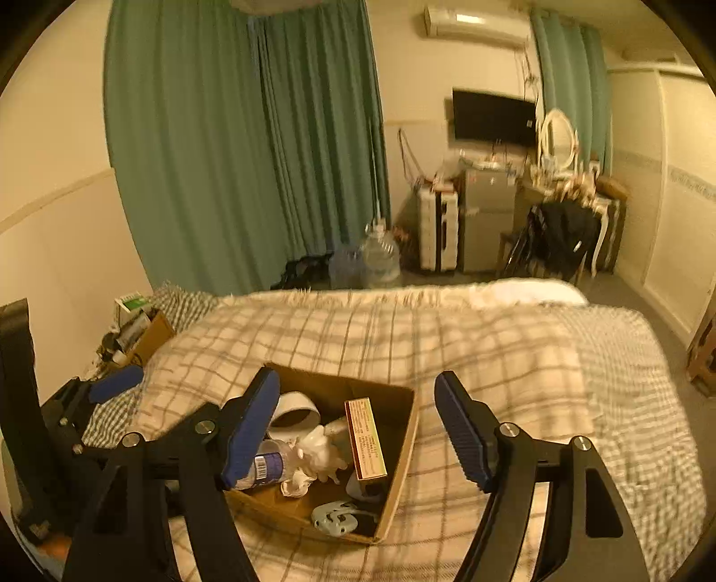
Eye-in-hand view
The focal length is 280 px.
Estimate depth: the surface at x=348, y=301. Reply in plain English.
Close to 0.75m.

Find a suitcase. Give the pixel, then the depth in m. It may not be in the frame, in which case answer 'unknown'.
x=439, y=230, 1.84m

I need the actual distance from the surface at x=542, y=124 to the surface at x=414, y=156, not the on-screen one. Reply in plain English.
Looks like 1.20m.

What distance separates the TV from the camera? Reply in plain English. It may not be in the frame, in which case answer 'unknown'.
About 1.62m from the camera.

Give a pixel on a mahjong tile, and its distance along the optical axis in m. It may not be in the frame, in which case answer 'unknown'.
unknown

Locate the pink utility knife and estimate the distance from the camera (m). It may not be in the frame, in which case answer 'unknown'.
unknown

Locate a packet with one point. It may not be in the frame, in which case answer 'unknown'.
x=365, y=441

